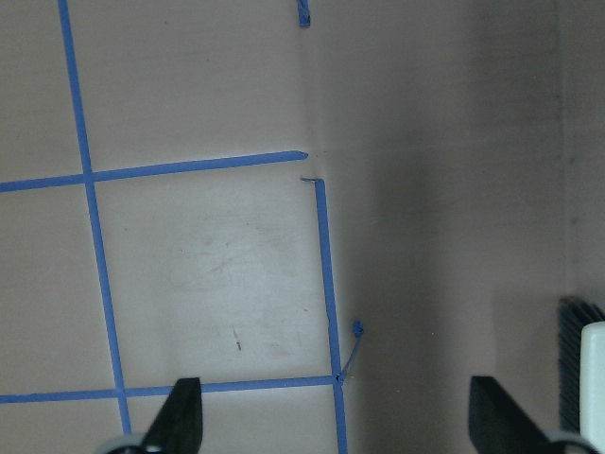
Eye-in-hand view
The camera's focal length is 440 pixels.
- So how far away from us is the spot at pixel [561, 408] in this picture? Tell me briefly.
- Roughly 45.3 centimetres.
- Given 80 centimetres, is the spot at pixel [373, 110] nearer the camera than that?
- Yes
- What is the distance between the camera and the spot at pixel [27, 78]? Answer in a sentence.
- That's 45.2 centimetres.
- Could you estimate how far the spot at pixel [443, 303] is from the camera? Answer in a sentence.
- The depth is 44.9 centimetres.
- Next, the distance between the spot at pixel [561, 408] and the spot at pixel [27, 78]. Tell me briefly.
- approx 65.1 centimetres
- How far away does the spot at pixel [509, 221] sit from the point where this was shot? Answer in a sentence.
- It's 43.5 centimetres away.
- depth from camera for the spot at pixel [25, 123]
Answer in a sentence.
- The spot at pixel [25, 123] sits about 45.8 centimetres away.
